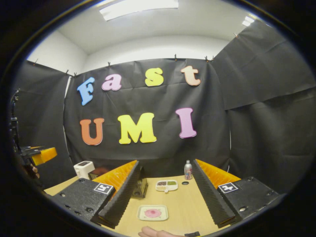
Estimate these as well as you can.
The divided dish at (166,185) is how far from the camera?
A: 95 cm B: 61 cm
B
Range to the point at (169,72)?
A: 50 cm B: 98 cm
B
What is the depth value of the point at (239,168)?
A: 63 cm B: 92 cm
A
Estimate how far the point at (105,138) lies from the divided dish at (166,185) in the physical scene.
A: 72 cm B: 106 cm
A
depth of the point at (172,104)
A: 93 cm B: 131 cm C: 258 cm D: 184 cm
A
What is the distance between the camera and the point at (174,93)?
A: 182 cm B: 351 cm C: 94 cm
C
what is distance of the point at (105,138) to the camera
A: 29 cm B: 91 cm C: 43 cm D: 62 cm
B
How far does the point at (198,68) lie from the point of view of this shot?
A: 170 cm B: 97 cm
B
